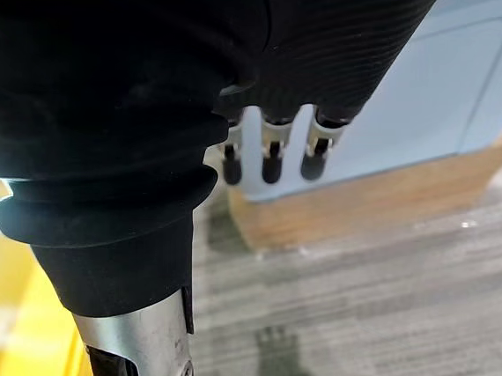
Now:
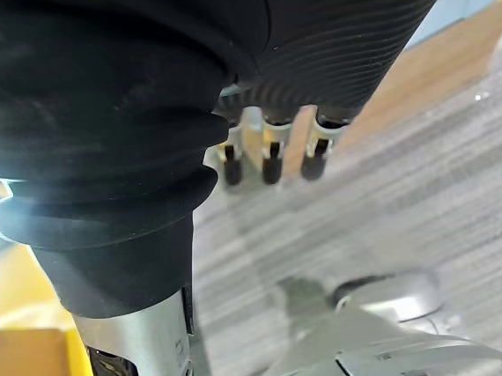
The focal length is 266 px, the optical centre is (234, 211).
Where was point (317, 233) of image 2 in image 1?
[283, 316]
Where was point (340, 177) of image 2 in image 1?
[319, 263]
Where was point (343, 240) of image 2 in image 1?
[306, 332]
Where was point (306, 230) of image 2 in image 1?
[273, 309]
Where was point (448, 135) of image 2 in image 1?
[431, 253]
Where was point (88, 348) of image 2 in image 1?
on the gripper
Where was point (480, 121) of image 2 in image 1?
[464, 248]
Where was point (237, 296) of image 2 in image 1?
hidden
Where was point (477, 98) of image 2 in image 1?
[465, 225]
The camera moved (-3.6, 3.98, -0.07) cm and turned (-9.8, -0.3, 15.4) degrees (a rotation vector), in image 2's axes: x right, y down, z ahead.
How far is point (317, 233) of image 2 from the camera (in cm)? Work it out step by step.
In image 1: (283, 316)
Lens distortion: small
Corrected for the turn = (283, 316) rotated by (9.8, 0.3, -15.4) degrees = (301, 251)
Shift in y = 251 − 233 = 18 px
Pixels from centre = 251 − 211 = 40 px
Depth = (focal length × move down − pixels from centre × move ahead) ÷ shift = (266 × 3.98 − 40 × (-0.07)) ÷ 18 = (1058.68 − (-2.8)) ÷ 18 = 1061.48 ÷ 18 = 59.0 cm
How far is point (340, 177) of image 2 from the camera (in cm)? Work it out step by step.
In image 1: (319, 263)
Lens distortion: small
Corrected for the turn = (319, 263) rotated by (9.8, 0.3, -15.4) degrees = (324, 193)
Shift in x = 324 − 340 = -16 px
Pixels from centre = 324 − 234 = 90 px
Depth = (focal length × move right − pixels from centre × move ahead) ÷ shift = (266 × (-3.6) − 90 × (-0.07)) ÷ (-16) = (-957.6 − (-6.3)) ÷ (-16) = -951.3 ÷ (-16) = 59.5 cm
